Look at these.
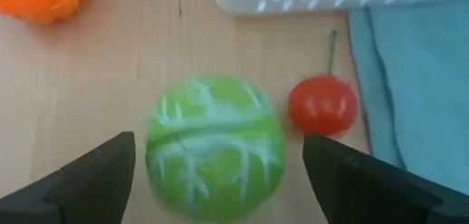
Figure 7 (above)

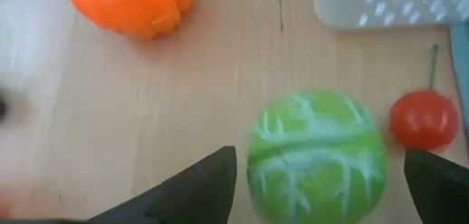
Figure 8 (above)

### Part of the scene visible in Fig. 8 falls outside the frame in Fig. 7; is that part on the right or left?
Left.

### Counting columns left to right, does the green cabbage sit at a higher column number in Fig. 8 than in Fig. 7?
Yes.

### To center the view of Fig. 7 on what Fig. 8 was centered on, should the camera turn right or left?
Left.

